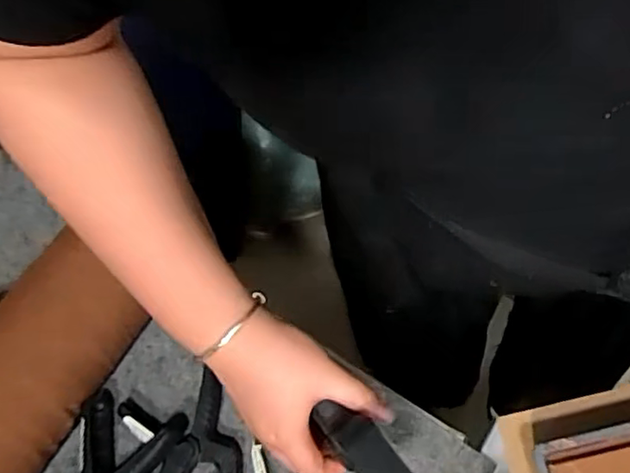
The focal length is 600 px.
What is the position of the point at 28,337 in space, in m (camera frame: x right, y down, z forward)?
(-0.271, 0.099, 0.627)

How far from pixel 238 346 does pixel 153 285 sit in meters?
0.07

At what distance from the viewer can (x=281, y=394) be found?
1.417ft

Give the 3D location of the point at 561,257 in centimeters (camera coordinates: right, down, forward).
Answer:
(16.3, 1.4, 37.9)

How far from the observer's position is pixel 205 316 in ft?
1.38

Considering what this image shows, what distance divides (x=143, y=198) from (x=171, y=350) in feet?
1.19

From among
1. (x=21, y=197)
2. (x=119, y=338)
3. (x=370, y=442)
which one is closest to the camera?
(x=370, y=442)

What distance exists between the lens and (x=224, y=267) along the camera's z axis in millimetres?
433

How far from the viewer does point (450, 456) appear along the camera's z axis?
2.023 feet

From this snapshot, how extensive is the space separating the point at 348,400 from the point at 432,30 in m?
0.29

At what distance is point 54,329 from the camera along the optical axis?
2.059ft

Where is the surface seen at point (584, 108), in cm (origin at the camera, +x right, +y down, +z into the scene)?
(9.6, -4.5, 20.4)

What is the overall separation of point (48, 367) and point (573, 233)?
50.1 cm

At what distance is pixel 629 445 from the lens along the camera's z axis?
1.038 ft

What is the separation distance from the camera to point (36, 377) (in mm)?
608

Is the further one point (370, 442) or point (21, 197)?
point (21, 197)

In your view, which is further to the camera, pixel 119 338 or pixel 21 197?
pixel 21 197

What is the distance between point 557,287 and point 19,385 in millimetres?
496

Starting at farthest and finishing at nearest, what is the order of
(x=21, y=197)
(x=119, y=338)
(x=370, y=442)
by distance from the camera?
(x=21, y=197) → (x=119, y=338) → (x=370, y=442)

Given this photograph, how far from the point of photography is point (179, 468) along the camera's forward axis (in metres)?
0.64

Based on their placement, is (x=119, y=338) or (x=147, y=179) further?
(x=119, y=338)

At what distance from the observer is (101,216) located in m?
0.41

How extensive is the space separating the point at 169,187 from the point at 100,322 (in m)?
0.27
